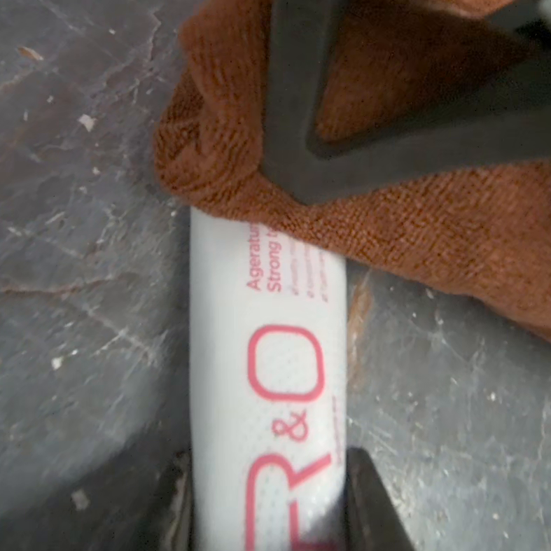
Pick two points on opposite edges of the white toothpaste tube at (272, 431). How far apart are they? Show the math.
True size ≈ 2.9 cm
Endpoints: (192, 431), (344, 431)
Size in the image = 344 - 192 = 152 px
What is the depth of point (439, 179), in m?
0.09
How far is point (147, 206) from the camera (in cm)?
12.1
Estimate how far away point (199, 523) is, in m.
0.08
